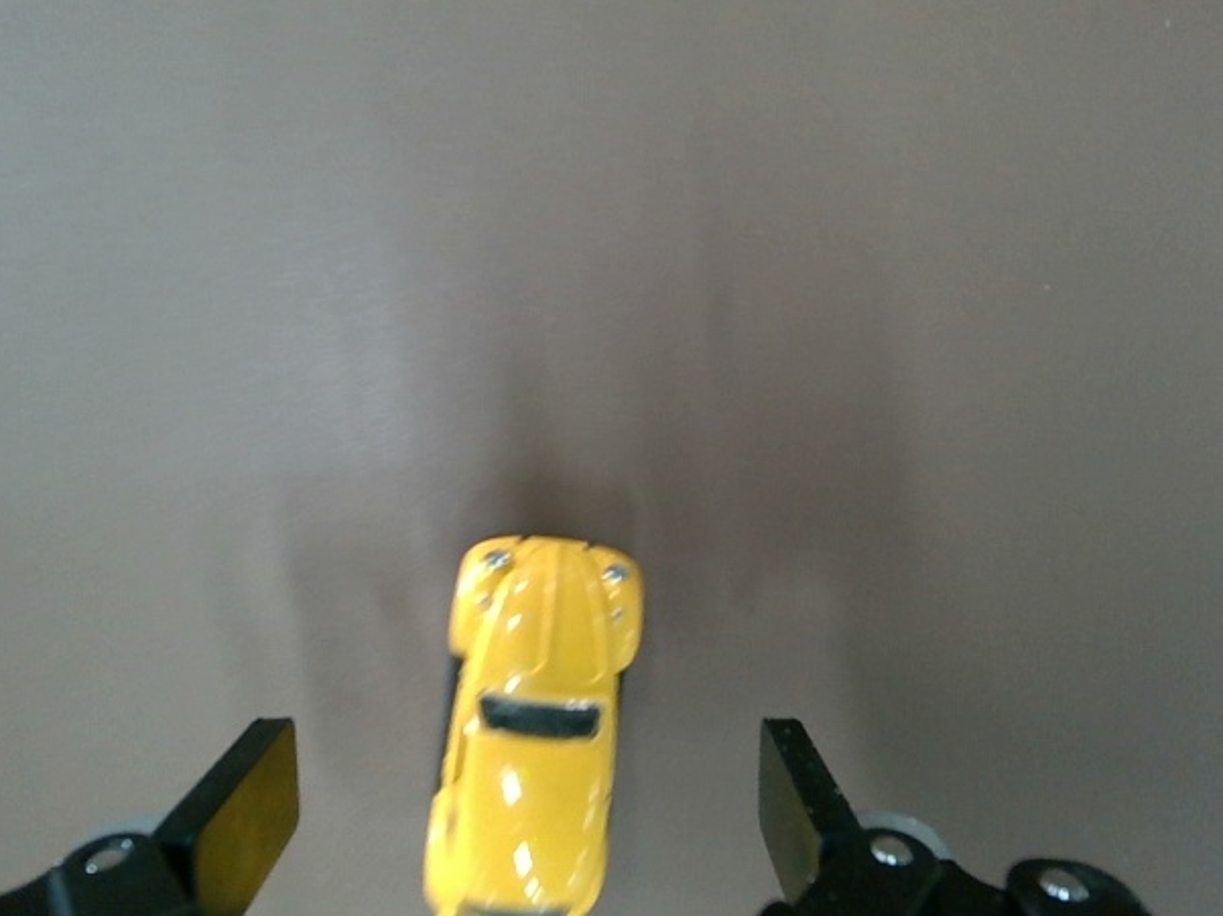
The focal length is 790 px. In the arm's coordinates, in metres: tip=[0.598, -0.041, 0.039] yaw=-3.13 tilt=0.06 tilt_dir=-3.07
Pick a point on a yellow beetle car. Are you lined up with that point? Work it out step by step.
Yellow beetle car: at (543, 606)
Where the gripper would land: (530, 713)
Gap right in the image ≈ 0.004 m
Gap up in the image ≈ 0.022 m
Image right, in the arm's axes = (cos(yaw), sin(yaw)) = (cos(-3.13), sin(-3.13)) = (-1.000, -0.012)
Image up, in the arm's axes = (-sin(yaw), cos(yaw)) = (0.012, -1.000)
Move = gap right * image right + gap up * image up = 0.004 * (-1.000, -0.012) + 0.022 * (0.012, -1.000) = (-0.004, -0.022) m
Target = tip + move = (0.598, -0.041) + (-0.004, -0.022) = (0.594, -0.063) m
Length of the move = sqrt((-0.004)^2 + (-0.022)^2) = 0.022 m
Lined up (within 0.02 m)? 0.022 >= 0.02, so no
